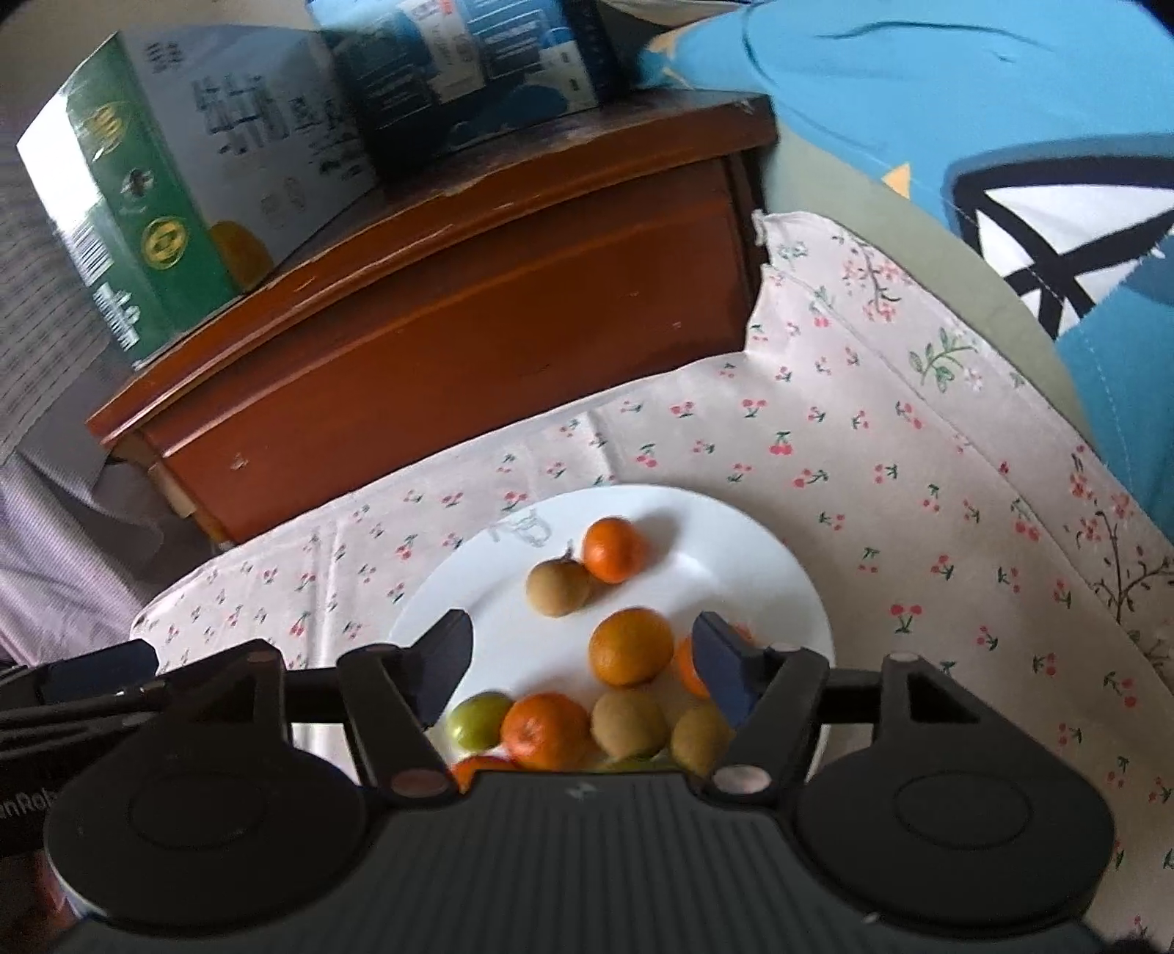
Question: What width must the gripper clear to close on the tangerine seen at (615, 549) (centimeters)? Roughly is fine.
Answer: Probably around 3 cm.

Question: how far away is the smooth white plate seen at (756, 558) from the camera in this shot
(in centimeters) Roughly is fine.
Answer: It's about 23 cm away.

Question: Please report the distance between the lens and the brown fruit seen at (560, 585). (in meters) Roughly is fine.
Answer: Somewhere near 0.24 m.

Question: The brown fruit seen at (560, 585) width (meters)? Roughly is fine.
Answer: I'd say 0.03 m.

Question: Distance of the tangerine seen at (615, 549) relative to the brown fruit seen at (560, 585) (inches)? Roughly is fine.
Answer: Somewhere around 1 in.

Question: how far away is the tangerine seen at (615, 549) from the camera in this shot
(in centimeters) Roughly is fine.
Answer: 24 cm or so.

